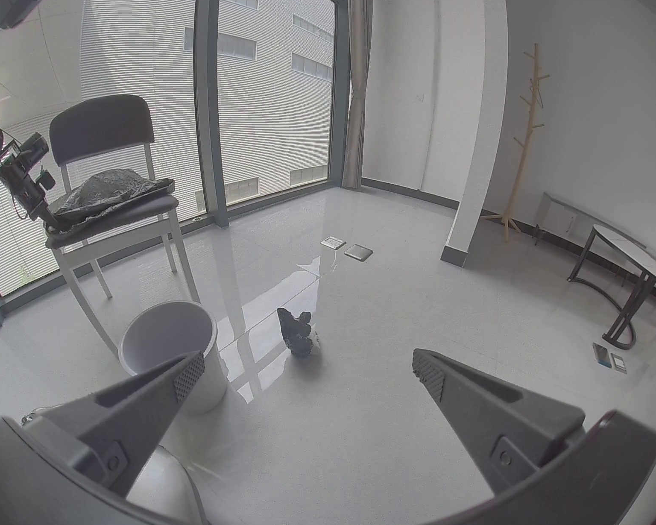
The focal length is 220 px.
1. How far from the camera would you say point <458, 149> is, in mm? No need to be exact. Tell me briefly.
About 1857 mm from the camera.
2. From where the camera is, is point <395, 368> the more distant one compared to point <377, 276>?
No.
3. Does point <215, 412> or point <267, 167> sit farther from the camera? Tell me briefly.
Point <267, 167>.
4. Compute the norm of the vector from point <241, 143> to point <458, 149>. Give it in mm. No need to be exact. Tell me briefly.
approx 1996 mm
5. From where this photo was taken, how far away is point <246, 88>, in mm? No need to be exact. Tell me briefly.
Approximately 1196 mm.
